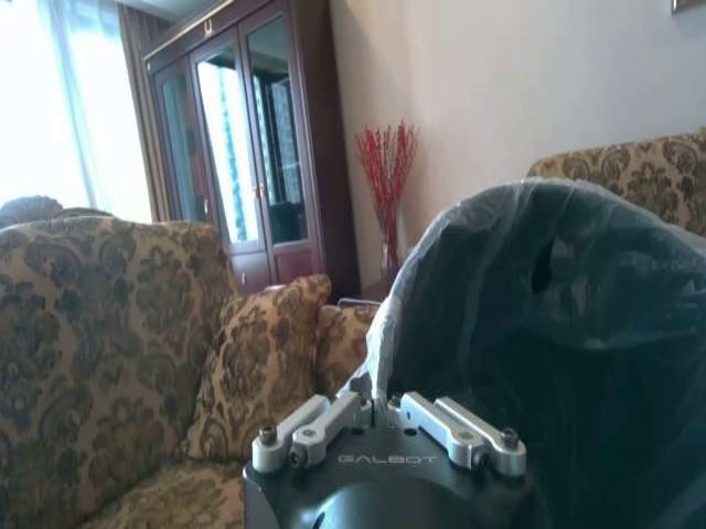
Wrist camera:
Could you estimate how far the pale liner at (574, 331) is from the camera in m?

around 0.27 meters

need distance the pale liner at (574, 331) to the point at (530, 85)
Measure in m.

around 2.04 meters

From this vantage point, how far off is the point at (531, 40) in m?

around 1.94 meters

Need depth of the point at (530, 85) from the camera. Measure in m.

around 1.97 meters

